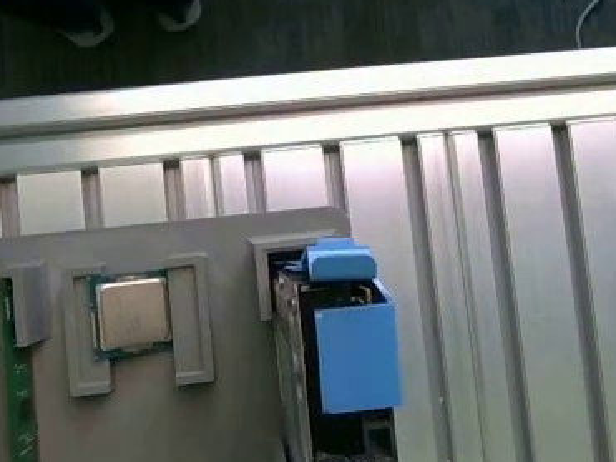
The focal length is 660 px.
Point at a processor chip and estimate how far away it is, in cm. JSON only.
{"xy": [130, 306], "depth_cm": 29.6}
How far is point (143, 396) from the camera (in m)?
0.302
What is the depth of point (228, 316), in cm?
30.8
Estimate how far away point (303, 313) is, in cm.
16.6
